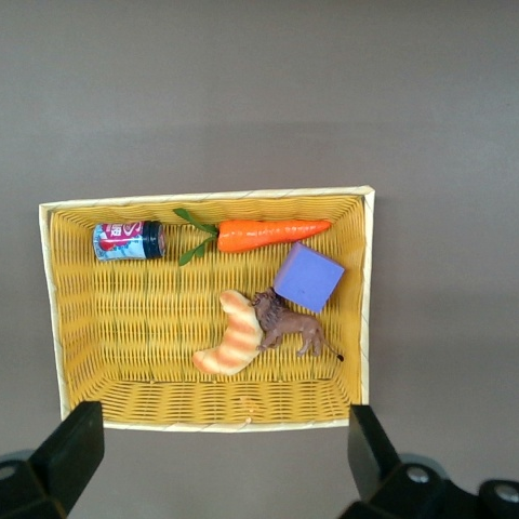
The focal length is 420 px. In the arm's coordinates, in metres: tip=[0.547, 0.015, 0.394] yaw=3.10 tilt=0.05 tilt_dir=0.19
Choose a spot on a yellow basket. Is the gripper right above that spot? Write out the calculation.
Yellow basket: pixel (131, 319)
Spot straight below the gripper: (259, 269)
Error right in the image ≈ -0.175 m
Error up in the image ≈ -0.067 m
Image right, in the arm's axes = (cos(yaw), sin(yaw)) = (cos(3.10), sin(3.10)) = (-0.999, 0.042)
Image up, in the arm's axes = (-sin(yaw), cos(yaw)) = (-0.042, -0.999)
Move = error right * image right + error up * image up = -0.175 * (-0.999, 0.042) + (-0.067) * (-0.042, -0.999) = (0.178, 0.060) m
Goal = tip + move = (0.547, 0.015) + (0.178, 0.060) = (0.725, 0.075) m
Length of the move = sqrt(0.178^2 + 0.060^2) = 0.188 m
Lined up (within 0.02 m)? 0.188 >= 0.02, so no
